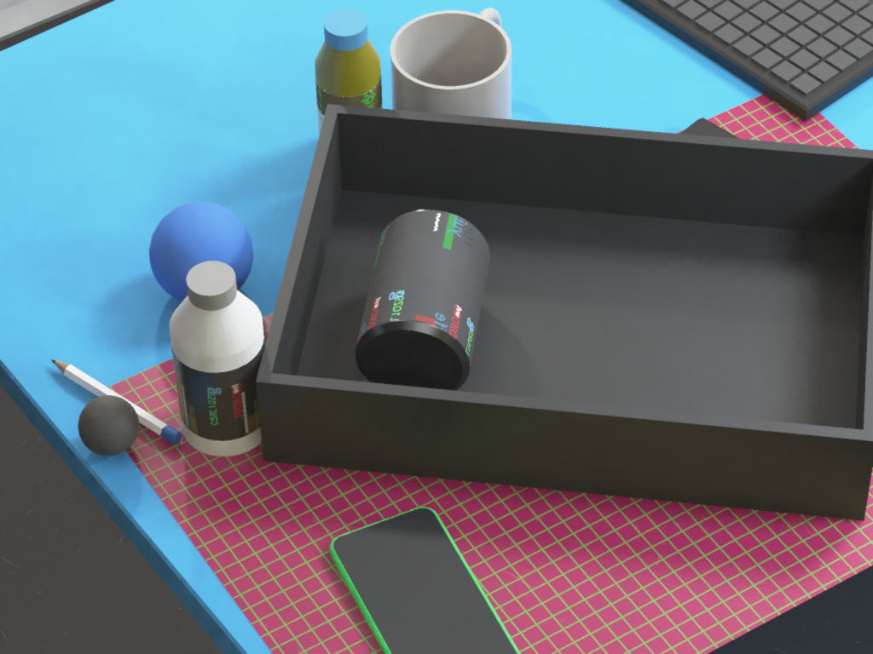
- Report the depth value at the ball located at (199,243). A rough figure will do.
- 1.7m
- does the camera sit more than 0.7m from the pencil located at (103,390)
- yes
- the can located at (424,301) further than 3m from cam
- no
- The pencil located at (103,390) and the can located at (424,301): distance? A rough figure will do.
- 0.2m
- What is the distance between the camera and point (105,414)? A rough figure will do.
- 1.7m
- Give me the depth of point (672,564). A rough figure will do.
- 1.6m
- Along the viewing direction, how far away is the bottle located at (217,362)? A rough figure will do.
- 1.6m
